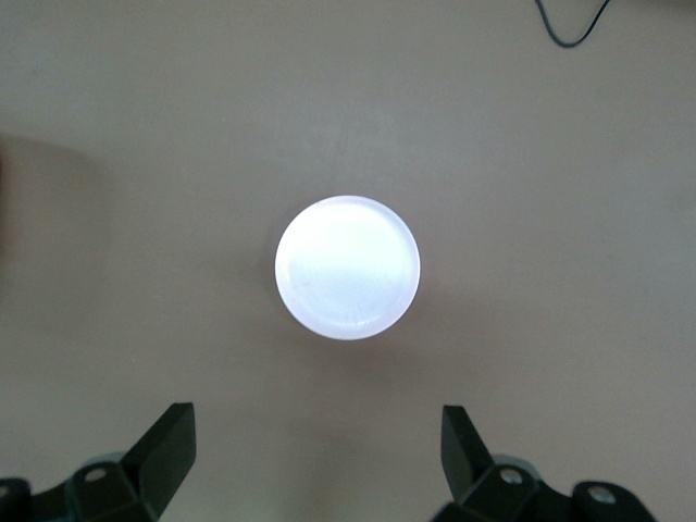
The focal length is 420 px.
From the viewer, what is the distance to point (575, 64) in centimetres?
51.0

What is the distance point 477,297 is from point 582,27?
352mm

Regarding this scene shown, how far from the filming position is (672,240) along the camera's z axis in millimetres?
536

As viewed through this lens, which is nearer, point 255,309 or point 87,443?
point 255,309

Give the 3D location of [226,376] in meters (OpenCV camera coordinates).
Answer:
(-0.172, 0.158, 0.583)

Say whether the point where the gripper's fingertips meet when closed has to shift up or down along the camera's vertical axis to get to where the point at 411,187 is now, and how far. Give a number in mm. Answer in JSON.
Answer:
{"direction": "up", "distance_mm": 156}

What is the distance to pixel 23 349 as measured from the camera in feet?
1.928

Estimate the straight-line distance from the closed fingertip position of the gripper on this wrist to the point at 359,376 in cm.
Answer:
42.4

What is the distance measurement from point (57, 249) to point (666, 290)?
0.813 meters

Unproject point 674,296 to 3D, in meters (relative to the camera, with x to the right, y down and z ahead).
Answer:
(0.424, 0.044, 0.545)

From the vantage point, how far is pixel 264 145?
1.762 ft

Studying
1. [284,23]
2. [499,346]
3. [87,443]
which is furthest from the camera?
[87,443]

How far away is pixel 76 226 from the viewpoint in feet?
1.840

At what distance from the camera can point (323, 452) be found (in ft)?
1.947

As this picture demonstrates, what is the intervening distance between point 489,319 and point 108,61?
59.4cm

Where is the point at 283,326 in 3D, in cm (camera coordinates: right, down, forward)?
(-9.1, 8.7, 57.0)

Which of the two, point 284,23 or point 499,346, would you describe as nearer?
point 284,23

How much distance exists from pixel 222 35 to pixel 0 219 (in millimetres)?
388

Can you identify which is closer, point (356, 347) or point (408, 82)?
point (408, 82)

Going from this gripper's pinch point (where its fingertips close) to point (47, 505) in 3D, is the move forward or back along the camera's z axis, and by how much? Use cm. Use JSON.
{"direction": "back", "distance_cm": 6.2}

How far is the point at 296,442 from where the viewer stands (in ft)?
1.944

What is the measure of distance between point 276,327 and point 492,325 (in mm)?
289

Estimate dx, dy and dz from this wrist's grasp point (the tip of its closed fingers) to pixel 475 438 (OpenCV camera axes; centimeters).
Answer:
(4.8, -0.7, -4.0)

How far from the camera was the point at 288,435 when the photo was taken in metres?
0.592

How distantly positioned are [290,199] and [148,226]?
195mm

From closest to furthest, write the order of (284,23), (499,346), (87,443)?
(284,23), (499,346), (87,443)

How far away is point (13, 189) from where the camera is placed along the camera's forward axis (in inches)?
21.93
